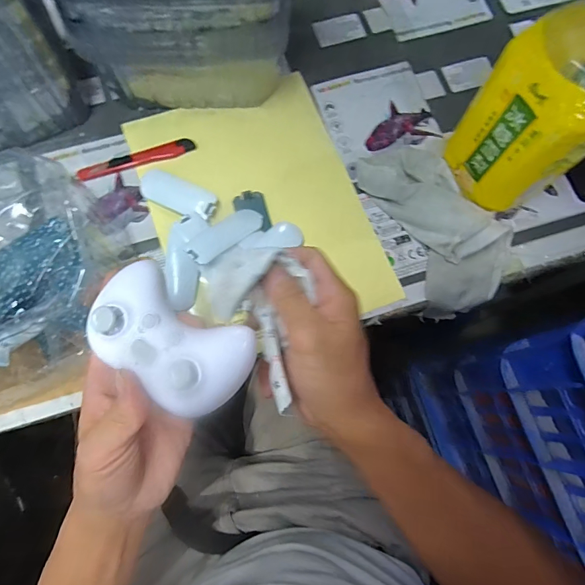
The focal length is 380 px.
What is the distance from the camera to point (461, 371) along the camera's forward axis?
0.569m

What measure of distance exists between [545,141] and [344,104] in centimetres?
21.3

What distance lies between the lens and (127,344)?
22.8 centimetres

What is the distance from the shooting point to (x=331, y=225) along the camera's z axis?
410 mm

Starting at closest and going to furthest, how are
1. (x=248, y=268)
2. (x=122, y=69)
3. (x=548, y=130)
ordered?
(x=248, y=268) < (x=548, y=130) < (x=122, y=69)

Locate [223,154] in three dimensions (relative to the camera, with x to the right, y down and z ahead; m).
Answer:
(-0.076, -0.146, 0.415)

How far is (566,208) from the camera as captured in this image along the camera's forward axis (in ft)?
1.369

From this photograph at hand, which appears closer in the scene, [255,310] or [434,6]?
[255,310]

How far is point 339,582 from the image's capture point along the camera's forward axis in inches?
11.83

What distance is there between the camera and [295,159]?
0.425 m

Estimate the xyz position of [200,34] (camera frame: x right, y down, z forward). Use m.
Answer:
(-0.082, -0.225, 0.348)

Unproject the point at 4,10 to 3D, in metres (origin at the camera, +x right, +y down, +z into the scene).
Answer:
(-0.224, -0.217, 0.302)

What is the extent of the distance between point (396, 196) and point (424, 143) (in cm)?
8.1

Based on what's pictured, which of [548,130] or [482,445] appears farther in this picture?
[482,445]

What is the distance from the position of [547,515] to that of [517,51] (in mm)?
489

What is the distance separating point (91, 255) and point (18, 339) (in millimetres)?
102

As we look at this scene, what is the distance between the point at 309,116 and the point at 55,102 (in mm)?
265

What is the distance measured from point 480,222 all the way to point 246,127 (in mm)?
261

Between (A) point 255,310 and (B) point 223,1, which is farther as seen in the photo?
(B) point 223,1

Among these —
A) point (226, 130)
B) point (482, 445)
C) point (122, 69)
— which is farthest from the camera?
point (482, 445)

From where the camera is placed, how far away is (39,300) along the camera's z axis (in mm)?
314

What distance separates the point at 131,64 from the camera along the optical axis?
37.1 centimetres

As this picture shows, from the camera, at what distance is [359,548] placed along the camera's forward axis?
395mm
